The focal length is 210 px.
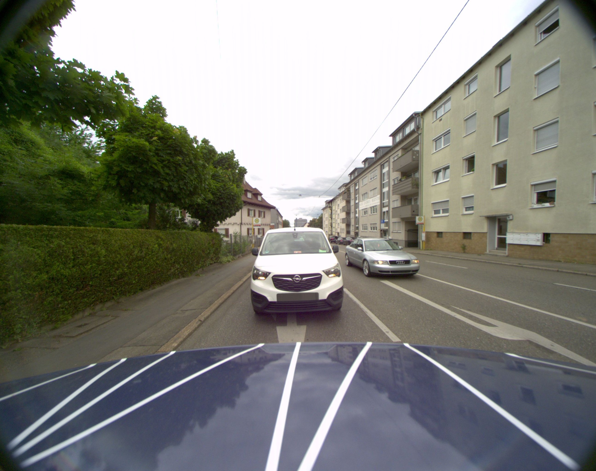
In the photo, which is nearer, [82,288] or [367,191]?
[82,288]

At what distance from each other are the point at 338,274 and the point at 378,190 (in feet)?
101

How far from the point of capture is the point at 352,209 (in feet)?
148

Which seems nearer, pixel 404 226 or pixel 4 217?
pixel 4 217

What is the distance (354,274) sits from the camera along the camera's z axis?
8611mm

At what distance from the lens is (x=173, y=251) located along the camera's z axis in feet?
20.7

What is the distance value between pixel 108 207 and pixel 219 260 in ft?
18.7

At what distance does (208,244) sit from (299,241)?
578 centimetres

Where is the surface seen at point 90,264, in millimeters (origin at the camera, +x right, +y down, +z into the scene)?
(-3767, 485, 3780)

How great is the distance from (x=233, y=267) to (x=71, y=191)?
683 cm

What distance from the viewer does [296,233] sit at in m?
5.38

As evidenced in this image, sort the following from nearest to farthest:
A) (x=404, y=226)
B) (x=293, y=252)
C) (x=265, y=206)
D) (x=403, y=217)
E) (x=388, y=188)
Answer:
(x=293, y=252)
(x=403, y=217)
(x=404, y=226)
(x=388, y=188)
(x=265, y=206)

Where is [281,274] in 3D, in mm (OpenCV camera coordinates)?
(-305, 645, 3667)

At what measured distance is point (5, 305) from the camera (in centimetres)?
272

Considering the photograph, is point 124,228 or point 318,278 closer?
point 318,278

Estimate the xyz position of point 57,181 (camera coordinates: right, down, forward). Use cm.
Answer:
(-897, -208, 776)

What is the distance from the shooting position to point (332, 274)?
3.78 metres

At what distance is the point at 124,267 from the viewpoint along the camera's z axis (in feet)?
14.8

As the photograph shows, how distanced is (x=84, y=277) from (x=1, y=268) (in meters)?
1.04

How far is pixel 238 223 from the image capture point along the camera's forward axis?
28671 mm

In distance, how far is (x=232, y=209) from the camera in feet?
33.4

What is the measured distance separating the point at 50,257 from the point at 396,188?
1042 inches

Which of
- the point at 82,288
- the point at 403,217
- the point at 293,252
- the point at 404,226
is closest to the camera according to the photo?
the point at 82,288
